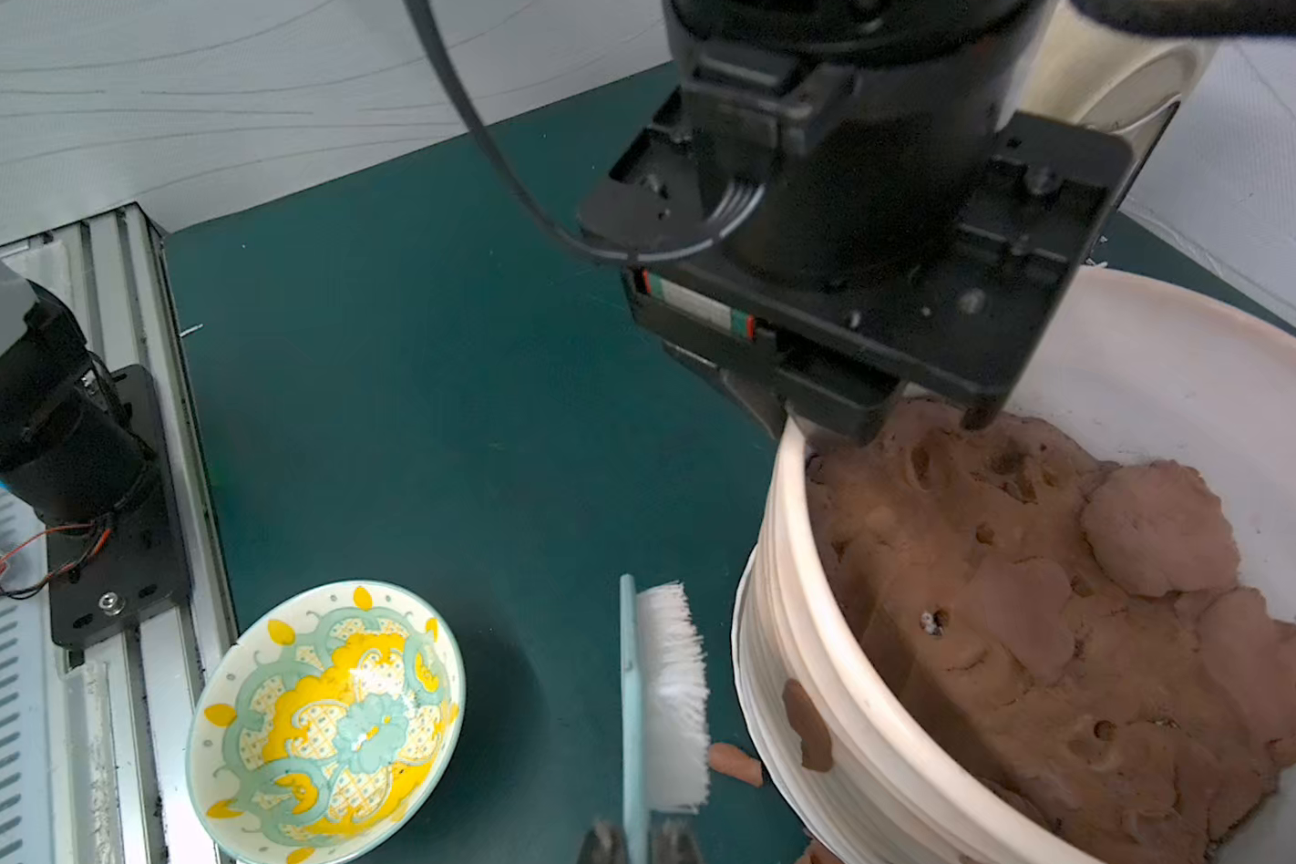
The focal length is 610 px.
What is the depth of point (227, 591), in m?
0.388
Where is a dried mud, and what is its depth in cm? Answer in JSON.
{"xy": [808, 725], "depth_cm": 19.3}
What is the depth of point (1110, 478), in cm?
24.1
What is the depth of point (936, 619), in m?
0.216
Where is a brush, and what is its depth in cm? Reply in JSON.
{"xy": [669, 697], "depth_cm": 10.3}
